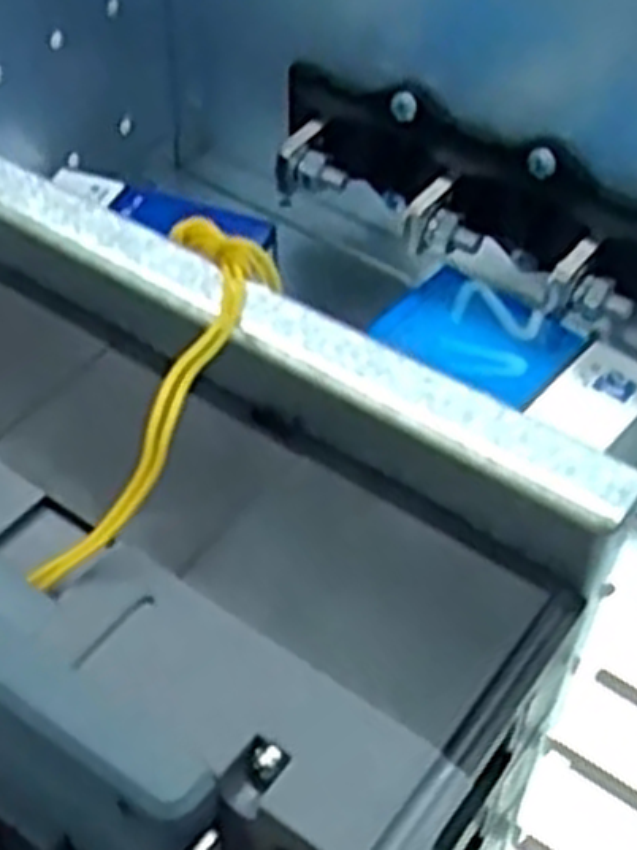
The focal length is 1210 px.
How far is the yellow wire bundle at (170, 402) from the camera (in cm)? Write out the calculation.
Endpoints: (201, 217), (45, 592)
Real size ≈ 7.6 cm
Size in the image = √((201 - 45)² + (592 - 217)²) = 406 px
Depth = focal length · real size / size in the image = 1210 · 7.6 / 406 = 22.7 cm
